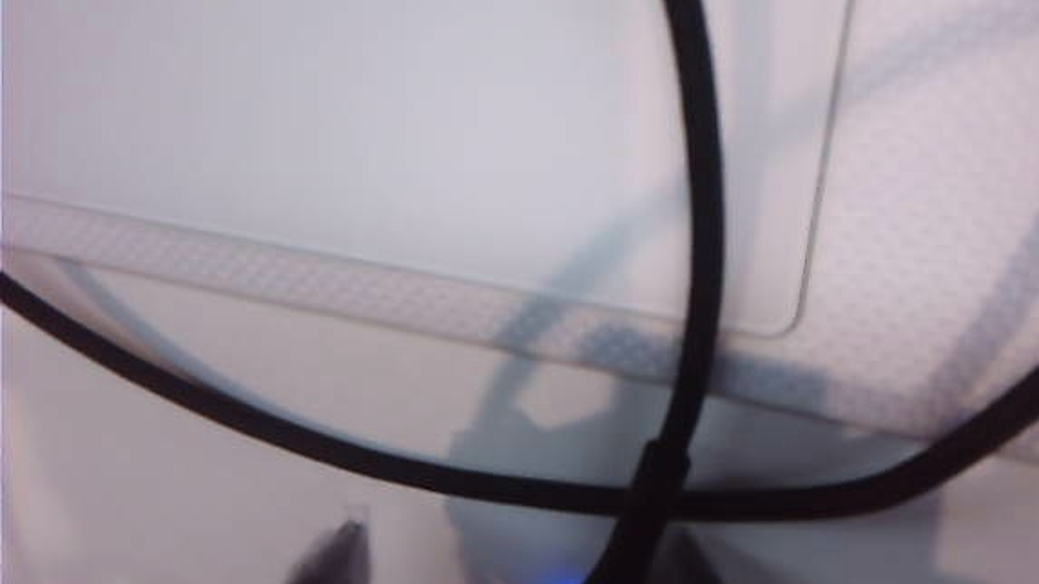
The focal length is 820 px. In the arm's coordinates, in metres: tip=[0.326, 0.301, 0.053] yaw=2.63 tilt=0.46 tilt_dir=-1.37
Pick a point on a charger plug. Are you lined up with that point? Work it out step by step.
Charger plug: at (626, 570)
Spot straight below the gripper: (551, 484)
Offset right in the picture ≈ 0.013 m
Offset up in the picture ≈ -0.004 m
Picture right, in the arm's axes = (cos(yaw), sin(yaw)) = (cos(2.63), sin(2.63)) = (-0.872, 0.490)
Picture up, in the arm's axes = (-sin(yaw), cos(yaw)) = (-0.490, -0.872)
Move = offset right × picture right + offset up × picture up = 0.013 × (-0.872, 0.490) + (-0.004) × (-0.490, -0.872) = (-0.009, 0.010) m
Target = tip + move = (0.326, 0.301) + (-0.009, 0.010) = (0.317, 0.311) m
Distance to move = √((-0.009)² + 0.010²) = 0.013 m
Lined up (within 0.02 m)? 0.013 < 0.02, so yes
